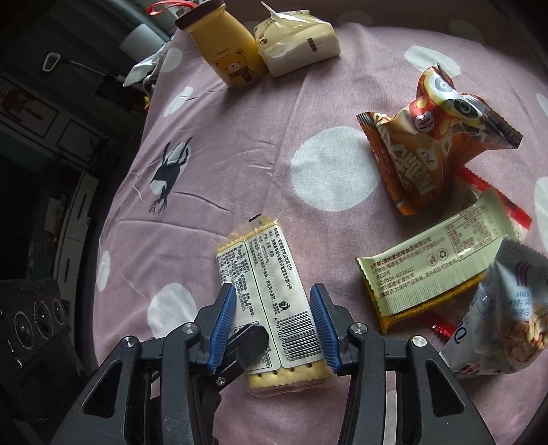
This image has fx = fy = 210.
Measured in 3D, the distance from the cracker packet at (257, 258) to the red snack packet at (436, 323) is 11.2 centimetres.
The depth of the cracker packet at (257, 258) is 12.4 centimetres.
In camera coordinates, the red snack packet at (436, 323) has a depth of 8.1 centimetres.
